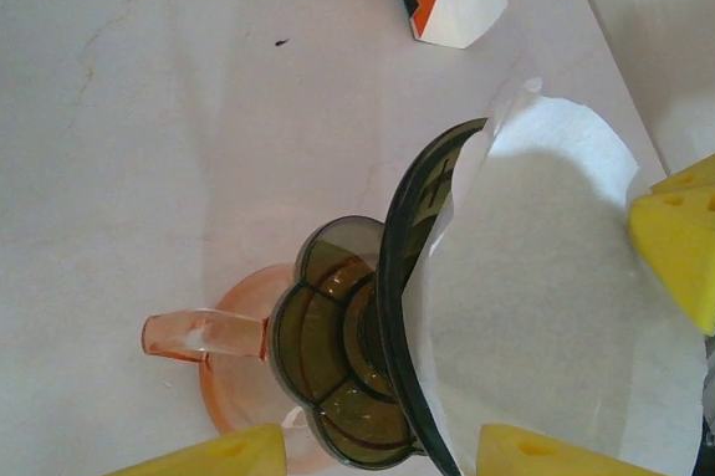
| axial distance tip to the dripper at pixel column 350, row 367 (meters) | 0.070 |
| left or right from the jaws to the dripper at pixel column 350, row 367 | left |
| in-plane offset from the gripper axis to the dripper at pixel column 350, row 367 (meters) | 0.011 left, then 0.034 down |
